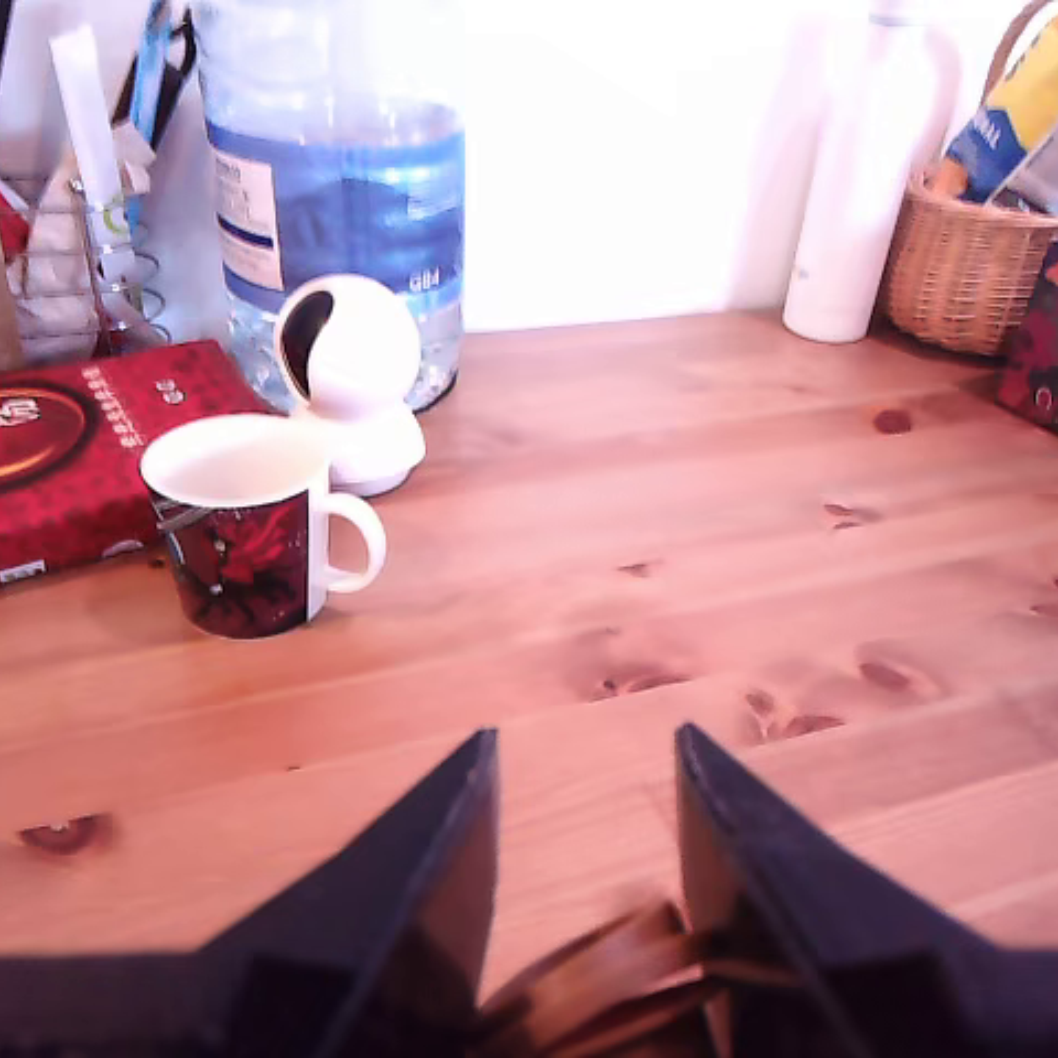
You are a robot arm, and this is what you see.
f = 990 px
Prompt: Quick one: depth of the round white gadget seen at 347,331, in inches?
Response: 20.0 in

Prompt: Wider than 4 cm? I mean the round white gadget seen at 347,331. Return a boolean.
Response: true

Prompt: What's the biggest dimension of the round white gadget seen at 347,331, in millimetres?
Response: 115 mm

